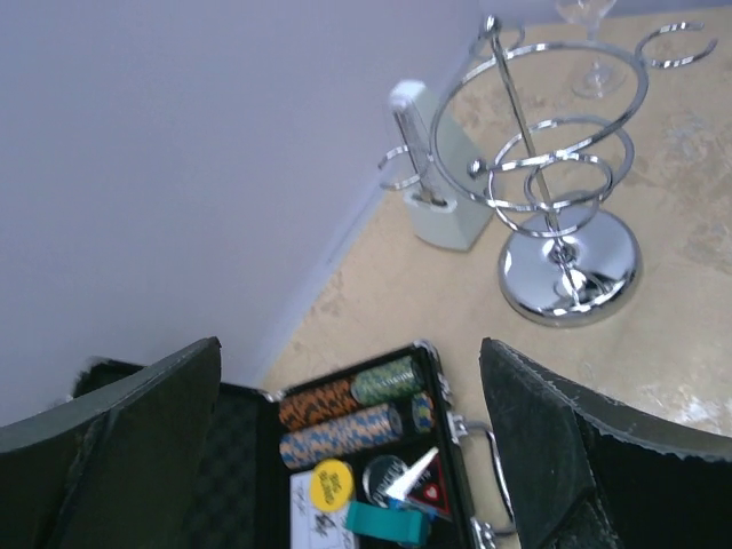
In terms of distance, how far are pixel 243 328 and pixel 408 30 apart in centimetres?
52.8

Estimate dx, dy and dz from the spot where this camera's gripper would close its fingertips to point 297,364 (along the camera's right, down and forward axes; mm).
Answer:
(-94, 93, 458)

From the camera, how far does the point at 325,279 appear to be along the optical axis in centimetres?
66.7

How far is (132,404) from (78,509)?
0.02 metres

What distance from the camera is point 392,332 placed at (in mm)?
560

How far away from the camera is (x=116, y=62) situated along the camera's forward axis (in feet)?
1.44

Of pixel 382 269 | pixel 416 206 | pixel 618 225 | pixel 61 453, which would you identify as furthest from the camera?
pixel 382 269

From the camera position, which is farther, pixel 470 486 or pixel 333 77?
pixel 333 77

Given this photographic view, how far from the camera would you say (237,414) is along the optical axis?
0.52m

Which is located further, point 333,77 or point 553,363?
point 333,77

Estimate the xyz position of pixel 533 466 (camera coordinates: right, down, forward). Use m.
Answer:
(0.037, 0.044, 0.103)

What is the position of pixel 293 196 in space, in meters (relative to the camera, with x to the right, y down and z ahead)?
(-0.113, -0.116, 0.630)

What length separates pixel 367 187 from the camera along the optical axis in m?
0.73

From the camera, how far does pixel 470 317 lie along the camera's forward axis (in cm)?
51.9

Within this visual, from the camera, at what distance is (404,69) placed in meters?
0.72

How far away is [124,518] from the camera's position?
0.09m

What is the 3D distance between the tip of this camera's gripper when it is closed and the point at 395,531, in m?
0.33

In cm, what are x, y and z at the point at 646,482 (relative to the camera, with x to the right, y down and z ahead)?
(3.8, 2.8, 6.1)

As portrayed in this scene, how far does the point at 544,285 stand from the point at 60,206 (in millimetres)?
503

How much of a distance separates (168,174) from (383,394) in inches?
13.56

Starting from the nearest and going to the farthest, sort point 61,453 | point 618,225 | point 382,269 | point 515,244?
point 61,453
point 618,225
point 515,244
point 382,269

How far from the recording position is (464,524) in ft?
1.24

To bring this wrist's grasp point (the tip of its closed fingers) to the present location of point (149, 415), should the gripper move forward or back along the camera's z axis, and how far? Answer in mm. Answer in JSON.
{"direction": "back", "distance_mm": 49}

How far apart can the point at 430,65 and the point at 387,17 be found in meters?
0.12

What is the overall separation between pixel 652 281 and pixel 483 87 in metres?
0.44

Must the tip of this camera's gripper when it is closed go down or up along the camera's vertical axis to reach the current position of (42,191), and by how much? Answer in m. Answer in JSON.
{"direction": "up", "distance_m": 0.108}
